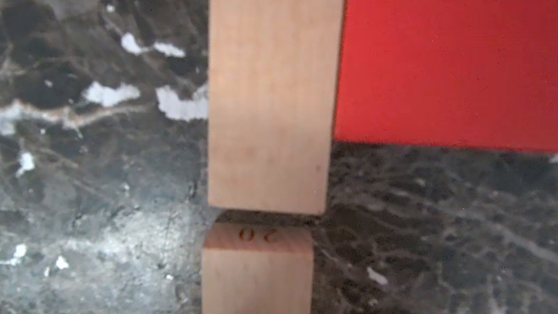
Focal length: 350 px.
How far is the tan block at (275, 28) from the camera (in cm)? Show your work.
Actual size ~ 2.4 cm
Edge pixels: (208, 27), (341, 30)
Size in the image = sqrt((341 - 208)**2 + (30 - 27)**2) = 133 px
Distance from the camera = focal length * actual size / size in the image = 350 * 2.4 / 133 = 6.3 cm
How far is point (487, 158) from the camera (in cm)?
8.1
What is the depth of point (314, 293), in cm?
9.3
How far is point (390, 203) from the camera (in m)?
0.09
